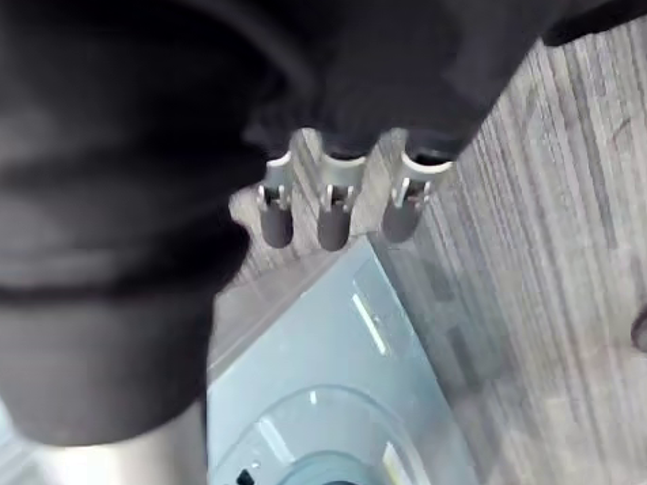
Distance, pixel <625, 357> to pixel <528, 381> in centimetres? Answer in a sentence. Taking depth into account, pixel <625, 357> and pixel <528, 381> are 14.5cm apart.
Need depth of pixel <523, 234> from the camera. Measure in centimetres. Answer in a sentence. The distance from the camera to pixel <523, 234> is 56.8cm.
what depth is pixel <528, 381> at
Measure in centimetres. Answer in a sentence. Pixel <528, 381> lies at roughly 65.4cm from the camera.
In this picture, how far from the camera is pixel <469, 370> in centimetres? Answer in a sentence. The camera sees pixel <469, 370> at a depth of 69.4cm.
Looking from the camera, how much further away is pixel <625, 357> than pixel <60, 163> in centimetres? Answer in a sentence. The distance from the camera to pixel <625, 357> exceeds that to pixel <60, 163> by 52.6cm.
